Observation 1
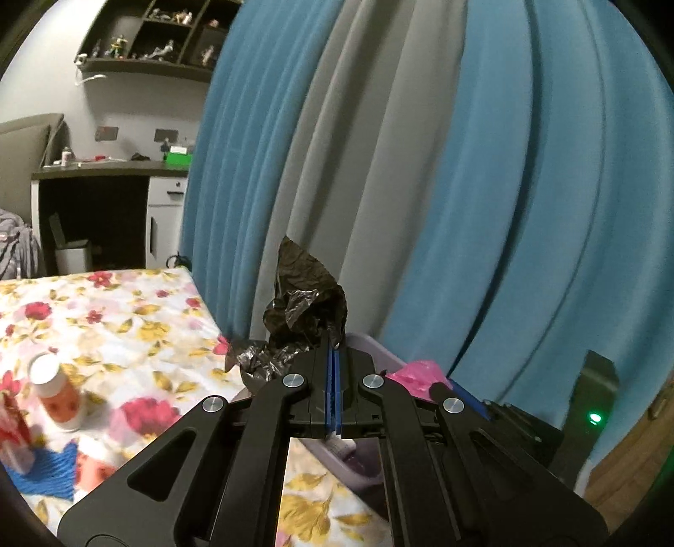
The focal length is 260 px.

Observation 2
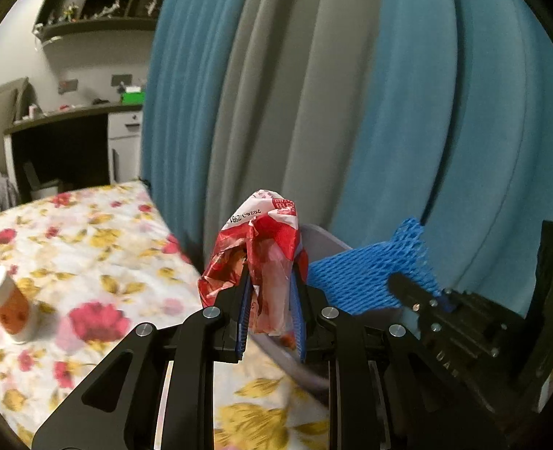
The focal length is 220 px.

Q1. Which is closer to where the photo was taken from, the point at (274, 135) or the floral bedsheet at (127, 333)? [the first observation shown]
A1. The floral bedsheet at (127, 333)

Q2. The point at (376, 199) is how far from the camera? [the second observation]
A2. About 0.340 m

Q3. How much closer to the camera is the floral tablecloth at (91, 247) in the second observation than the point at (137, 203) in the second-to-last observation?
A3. 0.731 m

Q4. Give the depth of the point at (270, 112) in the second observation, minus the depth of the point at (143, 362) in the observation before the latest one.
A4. 0.097 m

